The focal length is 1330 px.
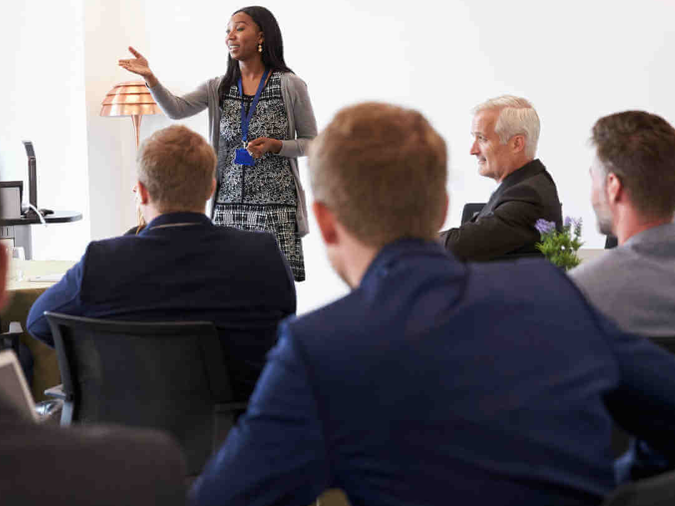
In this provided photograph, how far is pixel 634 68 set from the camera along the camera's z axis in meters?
7.96

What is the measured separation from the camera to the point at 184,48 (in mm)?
9335

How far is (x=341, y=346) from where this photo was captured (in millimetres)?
1551

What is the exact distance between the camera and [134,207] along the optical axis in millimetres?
9623

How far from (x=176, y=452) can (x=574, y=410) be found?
638 mm

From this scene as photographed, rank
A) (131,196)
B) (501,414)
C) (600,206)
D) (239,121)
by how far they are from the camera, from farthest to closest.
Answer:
(131,196) > (239,121) > (600,206) > (501,414)

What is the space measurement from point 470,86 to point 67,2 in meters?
2.90

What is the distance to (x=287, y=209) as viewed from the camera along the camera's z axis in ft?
18.9

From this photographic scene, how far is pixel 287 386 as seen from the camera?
155cm

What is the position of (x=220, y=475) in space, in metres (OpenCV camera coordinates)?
(-0.14, 0.26, 1.57)

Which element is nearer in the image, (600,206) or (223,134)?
(600,206)

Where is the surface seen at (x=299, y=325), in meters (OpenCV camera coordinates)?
(-0.05, 0.09, 1.57)

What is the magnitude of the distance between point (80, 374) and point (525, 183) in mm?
1607

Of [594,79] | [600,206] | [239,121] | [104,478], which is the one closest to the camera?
[104,478]

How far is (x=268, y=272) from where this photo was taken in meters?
3.23

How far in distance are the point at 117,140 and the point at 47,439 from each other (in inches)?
337

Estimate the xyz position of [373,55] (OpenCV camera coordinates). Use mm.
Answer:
(233, -1298, 8705)

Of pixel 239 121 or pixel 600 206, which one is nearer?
pixel 600 206

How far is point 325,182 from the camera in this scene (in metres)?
1.77

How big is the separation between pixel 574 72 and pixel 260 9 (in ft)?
9.67

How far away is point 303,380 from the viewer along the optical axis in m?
1.55

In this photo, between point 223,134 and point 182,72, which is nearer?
point 223,134

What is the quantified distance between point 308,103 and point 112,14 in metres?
4.01
